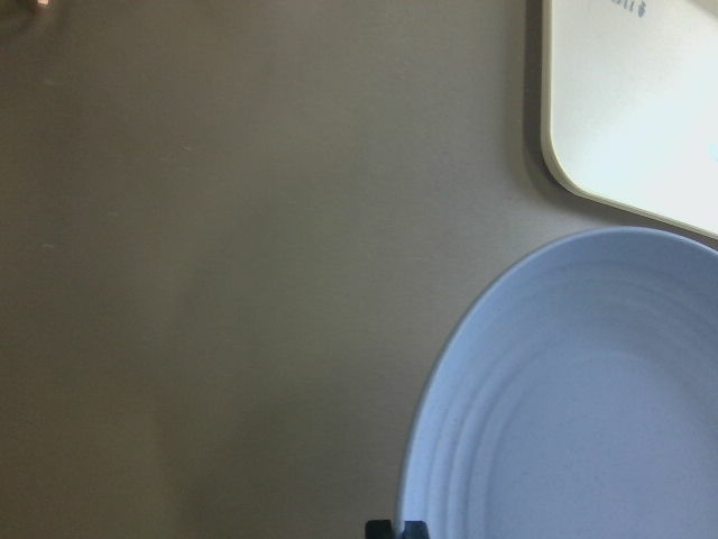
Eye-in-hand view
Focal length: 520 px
<question>Estimate how far from the lens point [164, 37] is.</question>
<answer>9.5 inches</answer>
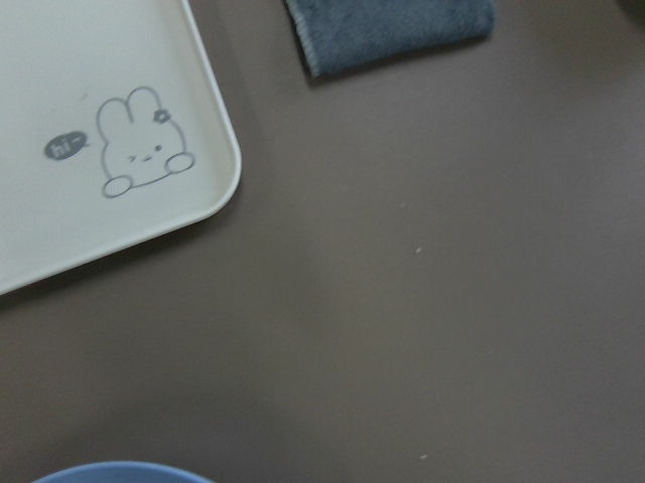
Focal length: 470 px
<question>Estimate how far from the lens point [421, 461] is.</question>
<answer>10.4 inches</answer>
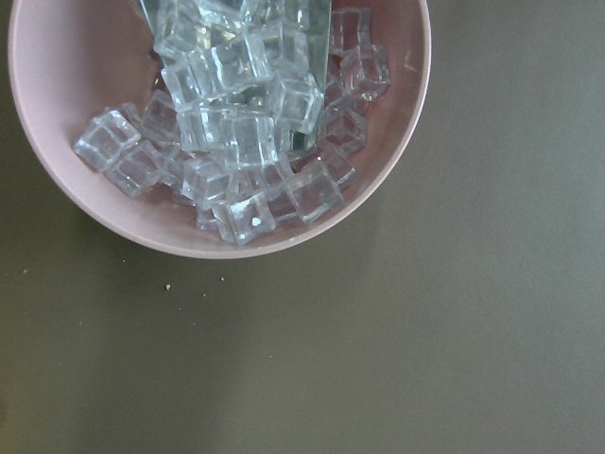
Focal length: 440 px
<question>Estimate how far from the lens point [307, 424] is.</question>
<answer>11.6 inches</answer>
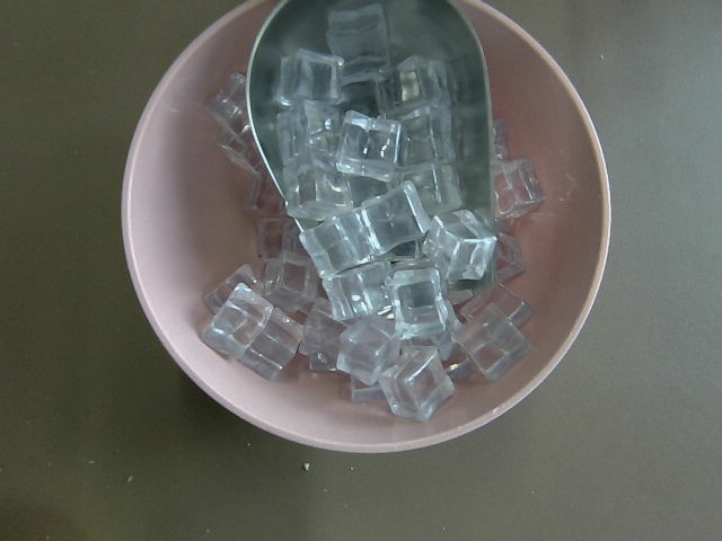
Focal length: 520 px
<question>Estimate how far from the lens point [363, 148] is.</question>
<answer>8.6 inches</answer>
